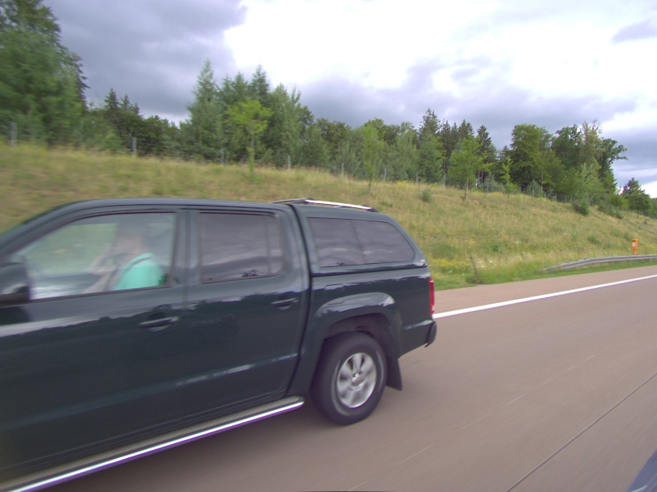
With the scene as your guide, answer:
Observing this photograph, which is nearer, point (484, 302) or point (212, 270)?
point (212, 270)

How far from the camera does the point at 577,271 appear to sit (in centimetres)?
2044

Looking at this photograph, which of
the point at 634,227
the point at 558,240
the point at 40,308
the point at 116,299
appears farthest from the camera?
the point at 634,227

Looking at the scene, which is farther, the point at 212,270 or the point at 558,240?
the point at 558,240

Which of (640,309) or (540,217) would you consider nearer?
(640,309)

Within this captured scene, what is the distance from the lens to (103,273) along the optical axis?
2710 millimetres

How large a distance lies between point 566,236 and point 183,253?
40.7m

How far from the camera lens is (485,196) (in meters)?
42.7

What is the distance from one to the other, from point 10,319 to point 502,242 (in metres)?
28.0

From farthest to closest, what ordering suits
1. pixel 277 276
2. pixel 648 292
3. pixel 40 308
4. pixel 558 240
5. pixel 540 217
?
pixel 540 217, pixel 558 240, pixel 648 292, pixel 277 276, pixel 40 308

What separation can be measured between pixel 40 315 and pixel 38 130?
2672cm

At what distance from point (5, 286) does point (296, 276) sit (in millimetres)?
1747

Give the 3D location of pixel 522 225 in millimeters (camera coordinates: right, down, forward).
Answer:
(16699, -1716, 34248)

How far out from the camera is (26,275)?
2910mm

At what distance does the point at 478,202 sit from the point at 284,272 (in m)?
37.1

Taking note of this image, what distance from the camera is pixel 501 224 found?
105ft

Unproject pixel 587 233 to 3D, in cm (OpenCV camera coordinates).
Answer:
(2796, -136, 4264)

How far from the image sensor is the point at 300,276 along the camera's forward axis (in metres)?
3.07

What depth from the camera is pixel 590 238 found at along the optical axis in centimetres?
3975

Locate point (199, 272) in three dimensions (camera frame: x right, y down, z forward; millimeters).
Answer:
(-826, 159, 2667)

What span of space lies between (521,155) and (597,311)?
7800cm

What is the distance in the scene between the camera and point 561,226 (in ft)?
130

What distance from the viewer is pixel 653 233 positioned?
6530 centimetres
